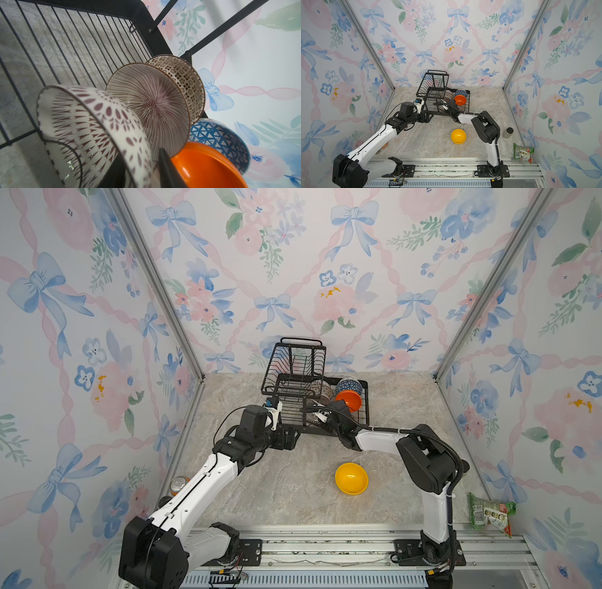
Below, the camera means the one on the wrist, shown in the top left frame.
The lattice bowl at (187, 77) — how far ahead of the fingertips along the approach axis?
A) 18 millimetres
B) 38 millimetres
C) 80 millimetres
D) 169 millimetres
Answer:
C) 80 millimetres
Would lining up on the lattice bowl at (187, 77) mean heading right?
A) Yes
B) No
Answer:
A) Yes
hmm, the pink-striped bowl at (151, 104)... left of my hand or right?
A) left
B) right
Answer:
B) right
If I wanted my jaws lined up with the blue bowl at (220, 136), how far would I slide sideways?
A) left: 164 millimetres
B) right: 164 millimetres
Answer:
B) right: 164 millimetres
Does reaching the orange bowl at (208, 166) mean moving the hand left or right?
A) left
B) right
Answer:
B) right
